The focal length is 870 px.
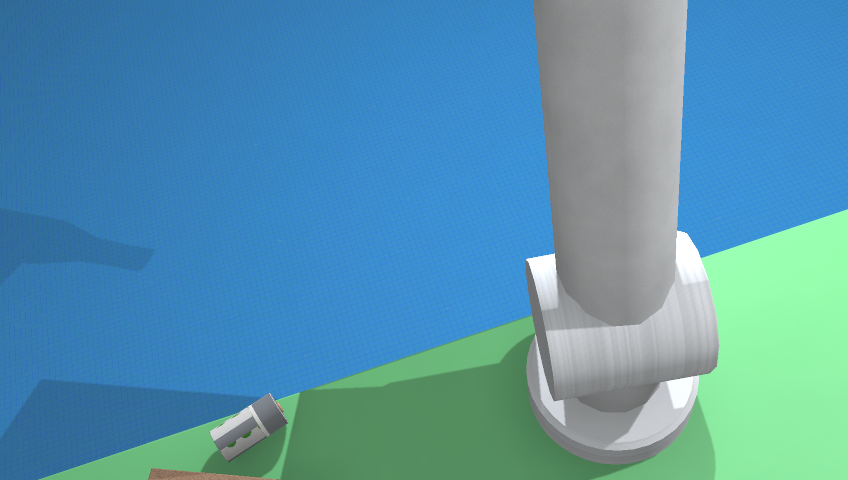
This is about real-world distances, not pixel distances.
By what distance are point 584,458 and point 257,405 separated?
0.762 ft

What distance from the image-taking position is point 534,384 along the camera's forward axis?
592 millimetres

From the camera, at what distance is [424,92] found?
1.671 meters

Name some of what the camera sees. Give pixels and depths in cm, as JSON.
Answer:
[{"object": "battery", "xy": [248, 427], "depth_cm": 61.5}]

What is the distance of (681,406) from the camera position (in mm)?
569

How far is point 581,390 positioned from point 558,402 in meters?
0.078

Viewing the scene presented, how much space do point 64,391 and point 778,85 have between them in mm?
1337

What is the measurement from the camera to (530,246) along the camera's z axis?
1447mm

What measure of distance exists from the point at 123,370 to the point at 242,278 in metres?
0.243

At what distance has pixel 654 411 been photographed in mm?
570

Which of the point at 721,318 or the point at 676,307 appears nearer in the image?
the point at 676,307

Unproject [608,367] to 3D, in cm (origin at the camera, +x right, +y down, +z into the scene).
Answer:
(10.5, 7.3, 49.5)

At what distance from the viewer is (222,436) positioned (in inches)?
24.10

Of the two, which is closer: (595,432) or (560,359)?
(560,359)

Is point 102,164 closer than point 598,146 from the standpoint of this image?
No

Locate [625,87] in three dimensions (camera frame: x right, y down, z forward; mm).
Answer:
(88, -67, 381)

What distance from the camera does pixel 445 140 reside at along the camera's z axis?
5.242 ft

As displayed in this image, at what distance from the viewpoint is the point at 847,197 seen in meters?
1.415
